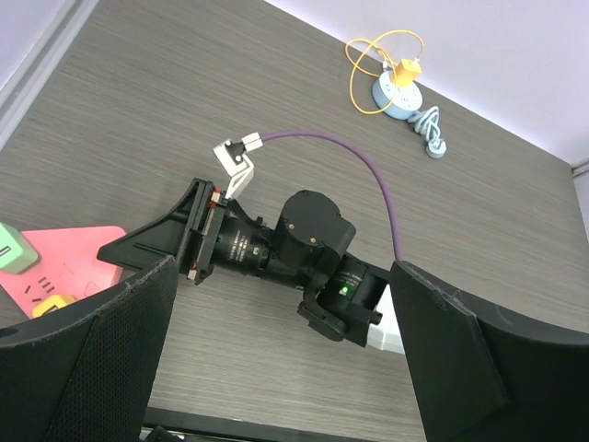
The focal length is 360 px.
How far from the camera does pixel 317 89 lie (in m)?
0.65

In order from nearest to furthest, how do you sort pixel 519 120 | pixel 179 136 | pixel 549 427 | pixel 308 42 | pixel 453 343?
pixel 549 427 < pixel 453 343 < pixel 179 136 < pixel 308 42 < pixel 519 120

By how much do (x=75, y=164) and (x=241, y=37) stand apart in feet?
1.19

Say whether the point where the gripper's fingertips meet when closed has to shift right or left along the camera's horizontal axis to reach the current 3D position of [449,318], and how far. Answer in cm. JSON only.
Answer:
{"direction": "right", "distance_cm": 4.5}

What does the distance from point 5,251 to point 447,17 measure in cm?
76.6

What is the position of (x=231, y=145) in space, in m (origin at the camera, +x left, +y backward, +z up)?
(0.067, -0.380, 0.082)

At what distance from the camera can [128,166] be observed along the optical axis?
0.46m

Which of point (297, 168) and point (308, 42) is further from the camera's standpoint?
point (308, 42)

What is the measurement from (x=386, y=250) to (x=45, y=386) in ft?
1.80

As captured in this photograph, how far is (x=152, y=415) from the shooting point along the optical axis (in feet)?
1.23

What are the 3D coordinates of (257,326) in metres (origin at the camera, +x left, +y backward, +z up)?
(0.048, -0.452, -0.129)

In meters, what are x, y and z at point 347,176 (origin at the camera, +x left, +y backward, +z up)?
(-0.087, -0.606, 0.078)

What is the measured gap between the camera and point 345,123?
65.2cm

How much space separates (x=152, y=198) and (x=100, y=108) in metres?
0.14

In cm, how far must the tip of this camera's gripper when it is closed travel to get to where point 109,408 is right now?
7.9

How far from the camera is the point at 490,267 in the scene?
2.182 feet

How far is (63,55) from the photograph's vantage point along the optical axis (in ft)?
1.56

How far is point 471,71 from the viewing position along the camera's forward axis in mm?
764

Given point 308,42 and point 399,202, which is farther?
point 308,42

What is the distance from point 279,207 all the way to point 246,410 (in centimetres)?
26.6

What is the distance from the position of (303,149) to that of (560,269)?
615 millimetres

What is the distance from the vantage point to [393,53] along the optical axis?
0.76 m

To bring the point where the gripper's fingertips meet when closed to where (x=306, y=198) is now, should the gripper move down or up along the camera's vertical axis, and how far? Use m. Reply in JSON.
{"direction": "up", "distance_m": 0.040}

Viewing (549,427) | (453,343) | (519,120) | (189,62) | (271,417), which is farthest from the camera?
(519,120)

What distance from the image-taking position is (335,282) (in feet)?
1.18

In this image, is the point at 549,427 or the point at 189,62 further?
the point at 189,62

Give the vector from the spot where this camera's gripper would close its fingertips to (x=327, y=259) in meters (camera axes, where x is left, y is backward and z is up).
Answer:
(-0.031, -0.170, -0.014)
